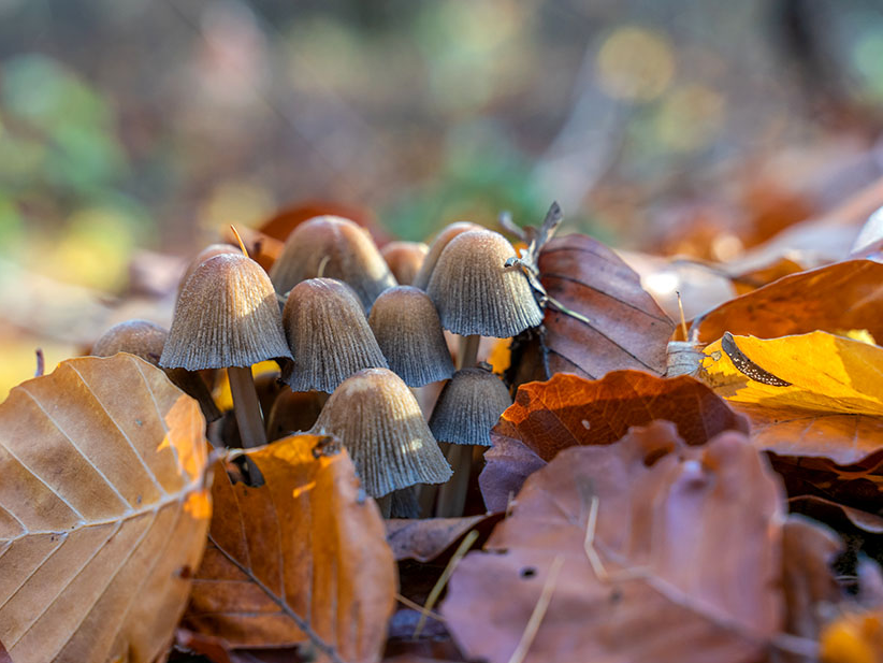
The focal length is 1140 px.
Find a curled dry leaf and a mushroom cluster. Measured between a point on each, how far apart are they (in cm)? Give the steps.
Curled dry leaf: pixel (631, 570), depth ~ 16.1 cm
Mushroom cluster: pixel (353, 348), depth ~ 21.8 cm
Offset in the image plane ~ 5.0 cm
Depth offset = 21.8 - 16.1 = 5.7 cm
Distance = sqrt(offset in the image plane**2 + depth offset**2) = sqrt(5.0**2 + 5.7**2) = 7.6 cm
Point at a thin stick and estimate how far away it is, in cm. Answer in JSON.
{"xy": [531, 627], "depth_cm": 16.1}
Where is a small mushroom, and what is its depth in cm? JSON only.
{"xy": [229, 331], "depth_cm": 21.3}
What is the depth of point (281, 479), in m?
0.186
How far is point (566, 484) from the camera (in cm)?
17.9
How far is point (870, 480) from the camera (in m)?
0.191
